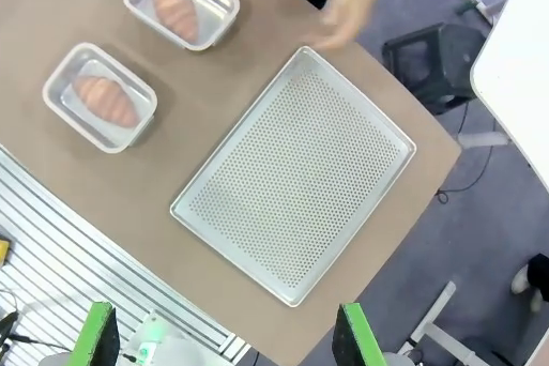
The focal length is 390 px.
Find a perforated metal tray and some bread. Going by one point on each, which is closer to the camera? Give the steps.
Perforated metal tray: pixel (295, 179), depth ≈ 71.0 cm
Bread: pixel (103, 96), depth ≈ 64.1 cm
Depths: 64.1 < 71.0
Closer: bread
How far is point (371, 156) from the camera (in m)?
0.71
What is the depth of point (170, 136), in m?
0.69
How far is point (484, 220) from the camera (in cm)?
166.9
